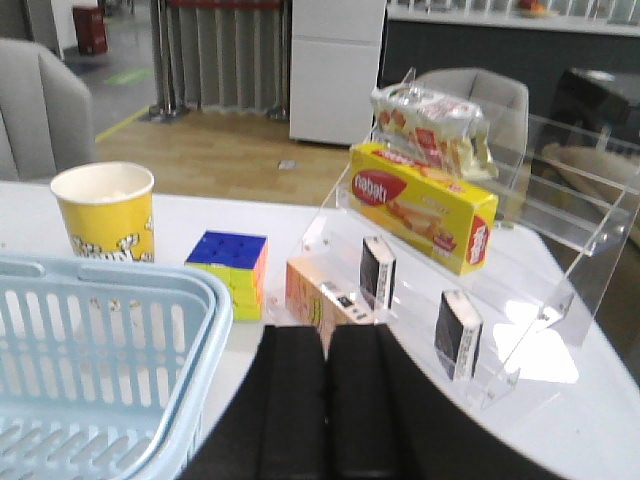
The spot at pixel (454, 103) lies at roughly 53.7 cm from the camera.
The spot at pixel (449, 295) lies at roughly 48.6 cm from the camera.
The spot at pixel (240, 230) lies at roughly 87.6 cm from the camera.
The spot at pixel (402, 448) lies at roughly 7.7 cm from the camera.
